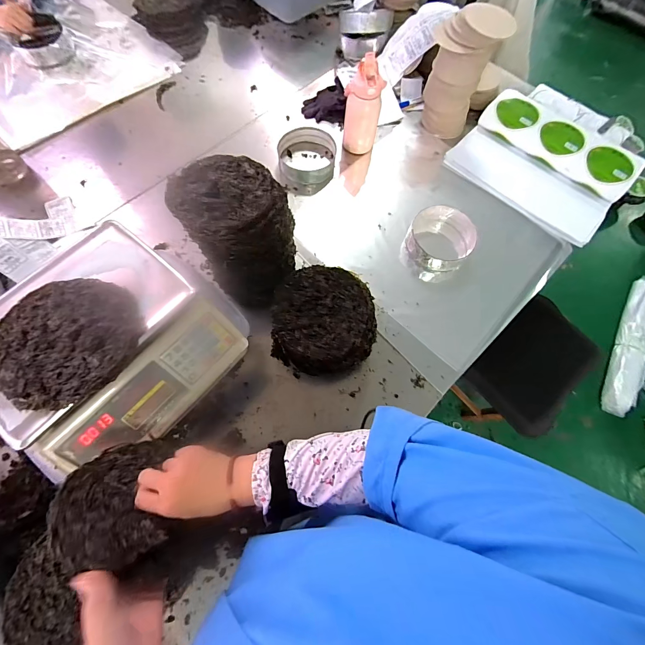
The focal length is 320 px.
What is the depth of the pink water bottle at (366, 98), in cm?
96.6
